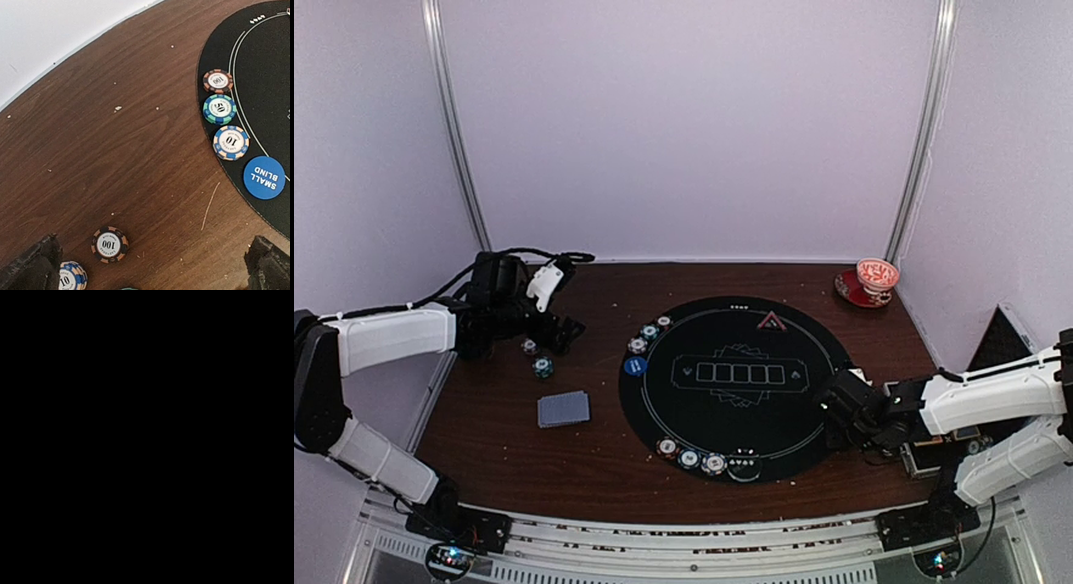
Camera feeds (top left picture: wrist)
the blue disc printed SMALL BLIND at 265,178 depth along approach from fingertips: 12.1 cm.
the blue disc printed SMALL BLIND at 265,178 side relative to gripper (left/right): Right.
